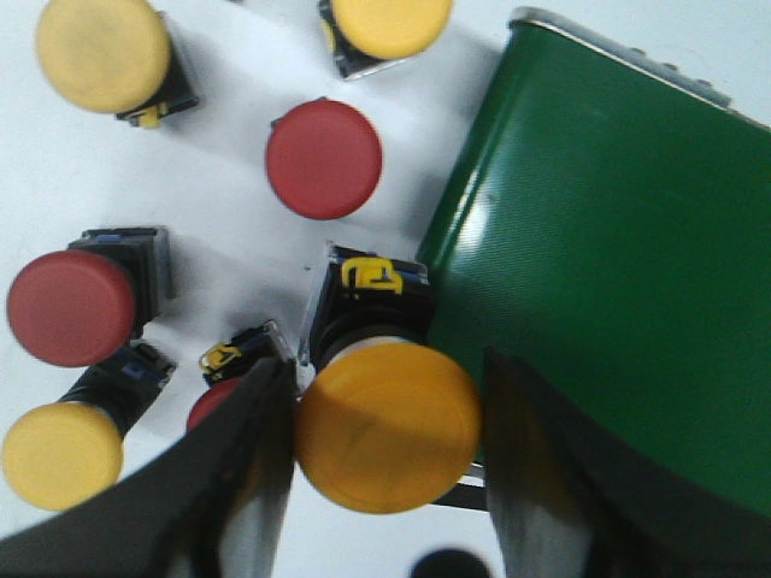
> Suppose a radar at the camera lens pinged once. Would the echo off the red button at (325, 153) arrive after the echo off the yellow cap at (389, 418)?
yes
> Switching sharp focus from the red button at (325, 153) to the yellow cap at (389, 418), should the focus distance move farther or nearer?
nearer
